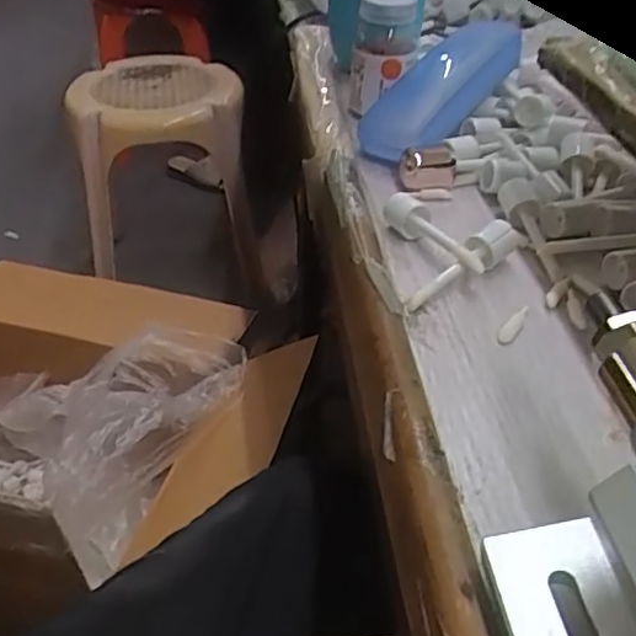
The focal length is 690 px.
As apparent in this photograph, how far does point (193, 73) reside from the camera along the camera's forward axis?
1.408 meters

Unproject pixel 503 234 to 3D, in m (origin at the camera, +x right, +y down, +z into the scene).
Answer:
(0.098, -0.044, 0.363)

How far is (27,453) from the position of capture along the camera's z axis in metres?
1.016

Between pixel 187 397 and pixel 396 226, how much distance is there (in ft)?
1.405

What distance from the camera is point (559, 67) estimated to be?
1.140ft

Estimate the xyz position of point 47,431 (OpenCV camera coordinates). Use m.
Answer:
(-0.346, 0.145, 0.873)

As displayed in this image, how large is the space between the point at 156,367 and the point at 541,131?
1.927 feet

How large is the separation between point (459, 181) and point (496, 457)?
21.1 cm

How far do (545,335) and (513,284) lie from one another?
0.140 ft

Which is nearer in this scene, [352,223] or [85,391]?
[352,223]

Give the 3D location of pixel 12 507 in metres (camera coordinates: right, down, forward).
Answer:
(-0.241, 0.150, 0.540)

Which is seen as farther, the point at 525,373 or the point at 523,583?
the point at 525,373

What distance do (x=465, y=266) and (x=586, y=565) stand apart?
180 millimetres

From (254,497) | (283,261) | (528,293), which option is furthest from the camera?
(283,261)

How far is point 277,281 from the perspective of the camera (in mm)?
1469

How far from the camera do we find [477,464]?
272mm

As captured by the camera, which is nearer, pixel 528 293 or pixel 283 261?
pixel 528 293

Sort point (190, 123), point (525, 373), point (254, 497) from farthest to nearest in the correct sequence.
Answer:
point (190, 123), point (254, 497), point (525, 373)

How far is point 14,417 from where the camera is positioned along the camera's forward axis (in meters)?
0.874

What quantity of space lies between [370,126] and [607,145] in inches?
5.80

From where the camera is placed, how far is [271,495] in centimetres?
39.6

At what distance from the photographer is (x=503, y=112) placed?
49.6 centimetres

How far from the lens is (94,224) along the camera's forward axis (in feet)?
4.600
